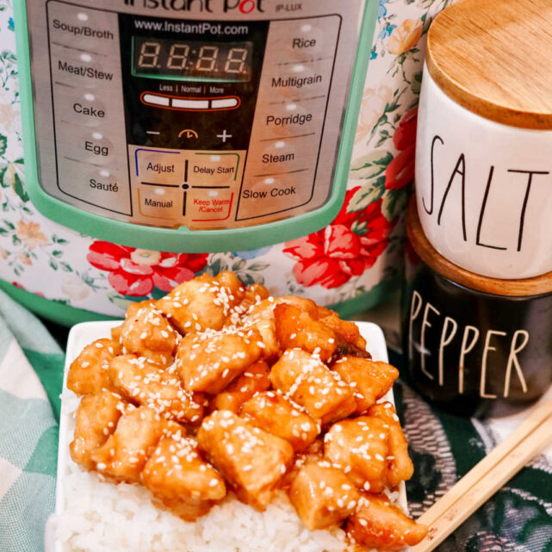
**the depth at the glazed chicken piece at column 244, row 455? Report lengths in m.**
Its depth is about 0.500 m.

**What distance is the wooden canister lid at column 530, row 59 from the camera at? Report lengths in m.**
Estimated at 0.528 m.

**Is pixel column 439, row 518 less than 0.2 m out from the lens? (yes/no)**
no

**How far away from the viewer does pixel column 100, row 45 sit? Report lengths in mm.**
507 mm.

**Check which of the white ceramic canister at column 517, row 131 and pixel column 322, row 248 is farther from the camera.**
Pixel column 322, row 248 is farther.

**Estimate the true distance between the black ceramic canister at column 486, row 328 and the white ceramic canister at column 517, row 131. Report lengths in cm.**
9.8 cm

